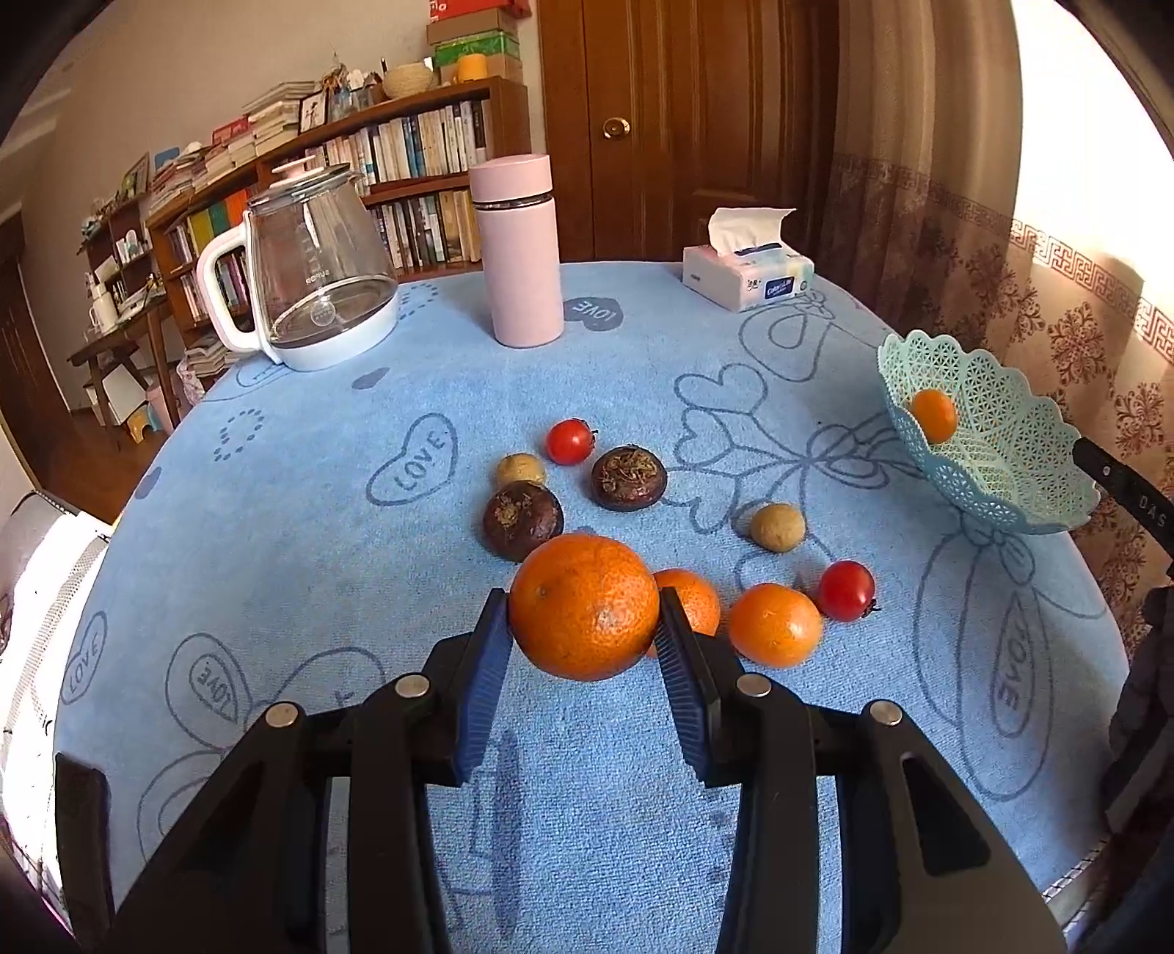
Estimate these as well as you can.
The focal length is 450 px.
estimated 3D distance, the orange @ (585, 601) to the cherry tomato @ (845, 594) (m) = 0.145
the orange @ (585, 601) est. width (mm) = 37
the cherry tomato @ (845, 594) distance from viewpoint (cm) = 17.7
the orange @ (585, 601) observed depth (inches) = 4.0
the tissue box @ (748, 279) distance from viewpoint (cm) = 38.9
